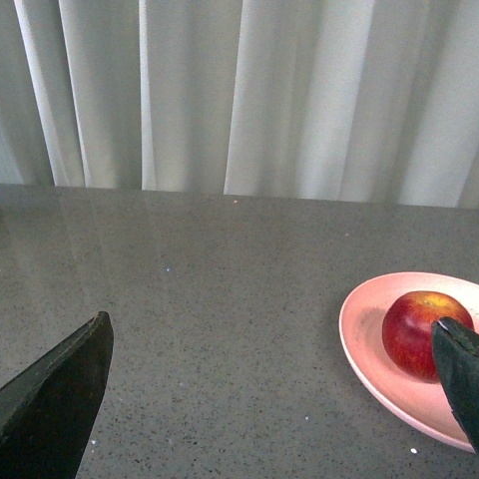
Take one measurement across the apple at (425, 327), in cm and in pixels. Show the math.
True size ≈ 8.1 cm
Endpoints: (398, 367), (447, 295)
Apparent size = √((447 - 398)² + (367 - 295)²) = 87 px
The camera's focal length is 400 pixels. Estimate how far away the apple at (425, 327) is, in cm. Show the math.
Depth = focal length × true size / apparent size = 400 × 8.1 / 87 = 37.2 cm
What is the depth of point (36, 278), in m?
0.517
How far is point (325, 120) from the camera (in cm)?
64.4
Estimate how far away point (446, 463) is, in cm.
31.1
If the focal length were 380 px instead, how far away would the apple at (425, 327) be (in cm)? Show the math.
Depth = focal length × true size / apparent size = 380 × 8.1 / 87 = 35.4 cm
